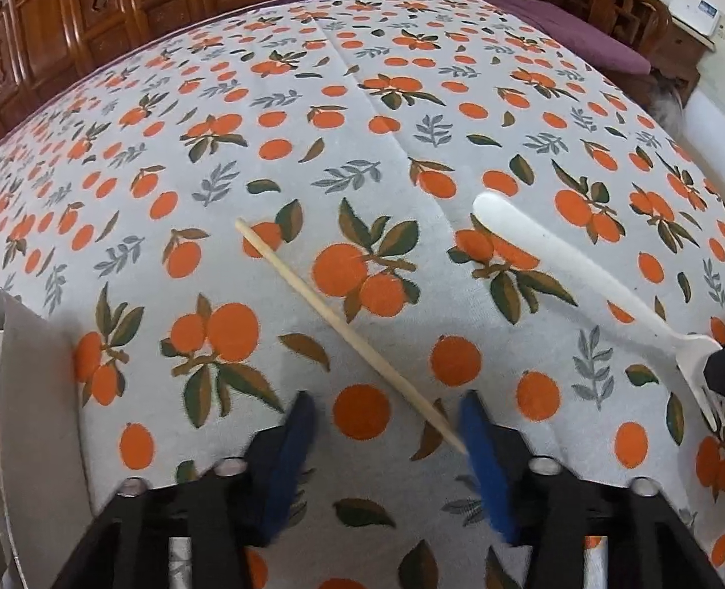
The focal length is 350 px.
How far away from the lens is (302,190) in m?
0.18

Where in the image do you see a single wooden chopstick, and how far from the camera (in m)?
[349,331], 0.143 m

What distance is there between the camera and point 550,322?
0.461 feet

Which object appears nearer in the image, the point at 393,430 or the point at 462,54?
the point at 393,430

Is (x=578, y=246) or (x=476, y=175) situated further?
(x=476, y=175)

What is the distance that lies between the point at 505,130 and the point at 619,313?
0.14 meters

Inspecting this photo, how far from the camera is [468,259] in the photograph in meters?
0.16

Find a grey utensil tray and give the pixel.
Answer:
(35, 409)

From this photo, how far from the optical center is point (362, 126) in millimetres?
209

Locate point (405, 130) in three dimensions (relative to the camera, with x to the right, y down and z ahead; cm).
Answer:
(2.6, -10.5, 20.6)

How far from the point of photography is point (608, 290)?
0.333ft

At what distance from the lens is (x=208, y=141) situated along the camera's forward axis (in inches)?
8.37

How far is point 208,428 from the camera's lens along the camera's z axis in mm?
125

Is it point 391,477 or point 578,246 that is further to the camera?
point 578,246

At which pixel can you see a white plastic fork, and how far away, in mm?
(586, 269), 100 mm

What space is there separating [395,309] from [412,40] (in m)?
0.30

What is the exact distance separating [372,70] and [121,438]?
30.4 centimetres

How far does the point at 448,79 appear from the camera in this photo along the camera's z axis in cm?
24.3

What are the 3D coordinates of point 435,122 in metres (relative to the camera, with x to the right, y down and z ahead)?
(0.047, -0.115, 0.211)

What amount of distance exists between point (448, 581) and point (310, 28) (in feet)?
1.58
